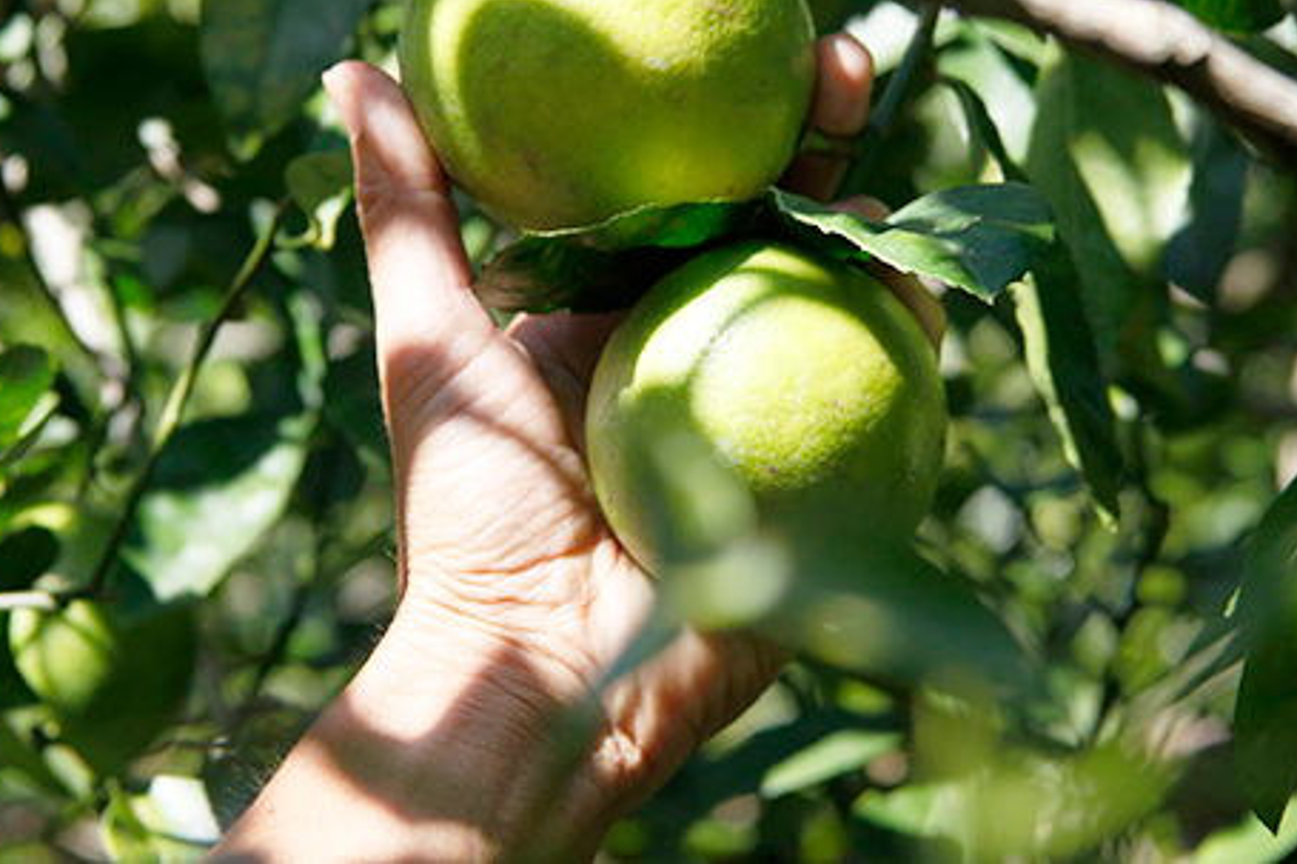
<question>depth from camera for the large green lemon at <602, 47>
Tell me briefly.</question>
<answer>0.498 m or so.</answer>
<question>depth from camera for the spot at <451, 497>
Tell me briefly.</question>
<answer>0.578 m or so.</answer>
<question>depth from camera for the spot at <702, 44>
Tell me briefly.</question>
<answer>0.500 m or so.</answer>
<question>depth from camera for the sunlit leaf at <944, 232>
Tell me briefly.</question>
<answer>0.457 m or so.</answer>
